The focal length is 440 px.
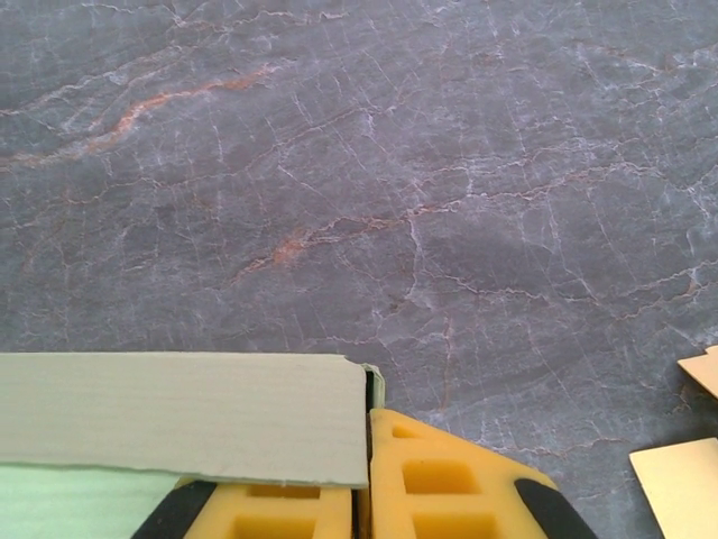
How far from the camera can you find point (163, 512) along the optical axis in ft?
0.182

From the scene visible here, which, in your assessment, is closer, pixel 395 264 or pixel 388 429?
pixel 388 429

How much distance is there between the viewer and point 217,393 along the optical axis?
83 millimetres

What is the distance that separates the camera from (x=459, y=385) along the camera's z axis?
7.74 inches

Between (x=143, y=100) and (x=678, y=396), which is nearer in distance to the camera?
(x=678, y=396)

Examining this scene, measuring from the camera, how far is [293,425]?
0.076 metres

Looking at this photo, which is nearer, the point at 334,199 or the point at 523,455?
the point at 523,455

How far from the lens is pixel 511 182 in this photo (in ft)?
0.733

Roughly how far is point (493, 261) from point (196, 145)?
6.35 inches

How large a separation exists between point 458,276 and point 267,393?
0.142m

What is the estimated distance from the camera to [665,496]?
179mm

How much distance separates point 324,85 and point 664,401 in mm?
227

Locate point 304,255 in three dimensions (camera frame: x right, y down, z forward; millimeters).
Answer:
(-28, -5, 212)

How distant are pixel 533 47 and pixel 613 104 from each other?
0.054 m

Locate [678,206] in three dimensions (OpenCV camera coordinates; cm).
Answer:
(16.0, -3.0, 22.1)

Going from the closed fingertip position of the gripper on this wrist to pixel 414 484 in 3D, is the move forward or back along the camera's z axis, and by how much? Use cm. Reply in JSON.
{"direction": "back", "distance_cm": 2.3}

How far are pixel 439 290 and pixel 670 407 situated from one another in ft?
0.378

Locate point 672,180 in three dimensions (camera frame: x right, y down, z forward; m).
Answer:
(0.160, -0.044, 0.225)

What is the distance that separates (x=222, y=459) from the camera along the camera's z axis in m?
0.068

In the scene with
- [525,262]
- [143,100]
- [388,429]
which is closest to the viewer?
[388,429]

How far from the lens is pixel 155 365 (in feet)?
0.292

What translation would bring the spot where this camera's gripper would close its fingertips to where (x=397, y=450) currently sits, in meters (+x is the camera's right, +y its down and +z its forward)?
(0.005, -0.005, -0.022)

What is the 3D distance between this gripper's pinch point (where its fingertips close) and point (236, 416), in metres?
0.029

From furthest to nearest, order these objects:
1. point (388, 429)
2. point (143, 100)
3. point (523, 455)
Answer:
point (143, 100) > point (523, 455) > point (388, 429)

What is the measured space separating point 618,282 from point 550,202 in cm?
5.0

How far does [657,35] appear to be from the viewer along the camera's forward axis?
9.81 inches

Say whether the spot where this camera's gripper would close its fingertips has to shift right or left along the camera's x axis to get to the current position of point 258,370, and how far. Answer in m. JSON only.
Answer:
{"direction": "left", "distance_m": 0.022}
